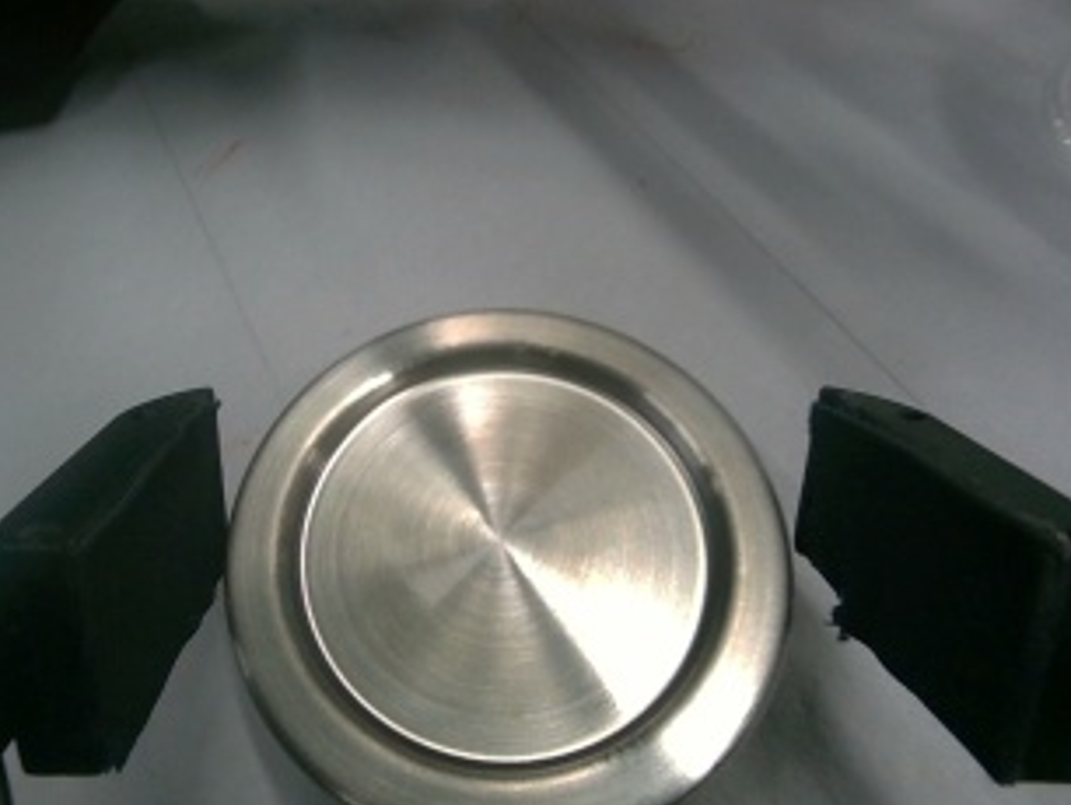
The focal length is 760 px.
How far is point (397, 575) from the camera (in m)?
0.082
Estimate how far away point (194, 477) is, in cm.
8.4
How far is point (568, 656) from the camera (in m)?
0.076
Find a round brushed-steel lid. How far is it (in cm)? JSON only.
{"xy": [509, 558], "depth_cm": 8.2}
